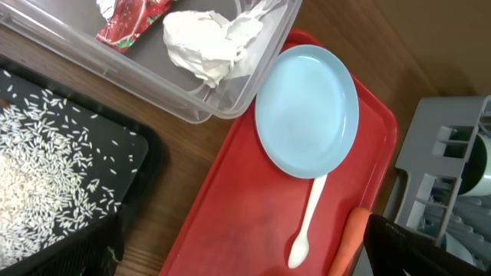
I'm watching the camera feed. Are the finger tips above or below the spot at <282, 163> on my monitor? In the picture, the finger tips are below the spot at <282, 163>.
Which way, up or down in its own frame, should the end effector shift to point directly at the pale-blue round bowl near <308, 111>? Move down.
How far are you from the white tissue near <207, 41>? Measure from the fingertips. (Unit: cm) About 20.1cm straight-line.
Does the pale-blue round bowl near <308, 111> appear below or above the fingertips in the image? In the image, the pale-blue round bowl near <308, 111> is above the fingertips.
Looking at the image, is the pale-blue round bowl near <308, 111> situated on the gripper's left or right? Looks like right.
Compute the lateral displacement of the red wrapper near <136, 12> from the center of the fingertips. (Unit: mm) Looks like 108mm to the left.
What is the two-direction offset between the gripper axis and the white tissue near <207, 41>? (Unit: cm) It's 3.7cm to the left and 5.1cm up in the gripper's frame.
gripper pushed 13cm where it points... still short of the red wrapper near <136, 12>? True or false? true
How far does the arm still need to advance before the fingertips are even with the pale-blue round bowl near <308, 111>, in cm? It's 27.5cm.
